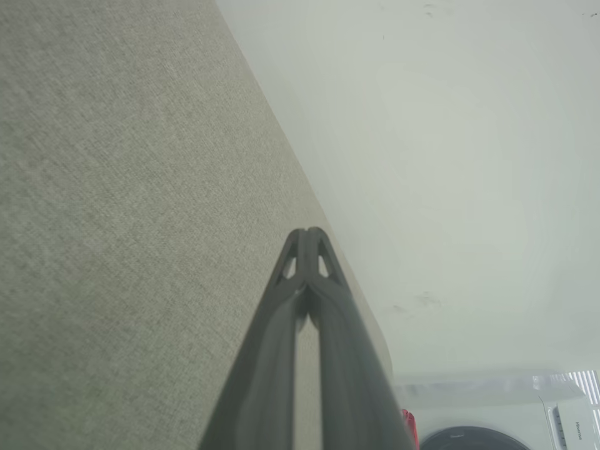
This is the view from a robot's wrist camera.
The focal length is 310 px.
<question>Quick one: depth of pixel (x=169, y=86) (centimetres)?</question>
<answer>21.9cm</answer>
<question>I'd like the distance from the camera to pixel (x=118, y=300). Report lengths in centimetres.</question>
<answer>15.9cm</answer>
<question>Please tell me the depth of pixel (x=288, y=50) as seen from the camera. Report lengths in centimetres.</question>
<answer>54.0cm</answer>
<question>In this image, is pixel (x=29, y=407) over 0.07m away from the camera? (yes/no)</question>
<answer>Yes</answer>
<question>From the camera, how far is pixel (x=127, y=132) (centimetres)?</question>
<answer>18.0cm</answer>
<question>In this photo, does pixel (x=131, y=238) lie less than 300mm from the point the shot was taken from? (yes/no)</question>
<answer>Yes</answer>
